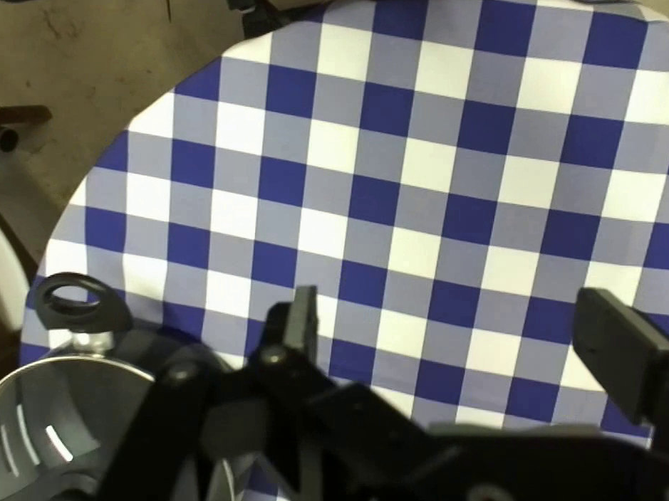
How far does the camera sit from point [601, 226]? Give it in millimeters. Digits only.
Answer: 444
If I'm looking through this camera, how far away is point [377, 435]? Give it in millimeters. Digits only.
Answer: 86
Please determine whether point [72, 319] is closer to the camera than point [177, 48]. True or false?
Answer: True
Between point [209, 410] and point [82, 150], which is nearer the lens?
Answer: point [209, 410]
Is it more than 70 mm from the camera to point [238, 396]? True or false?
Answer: True
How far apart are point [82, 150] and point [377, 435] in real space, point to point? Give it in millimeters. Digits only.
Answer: 1404
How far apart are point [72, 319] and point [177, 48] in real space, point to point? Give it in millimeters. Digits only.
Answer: 941
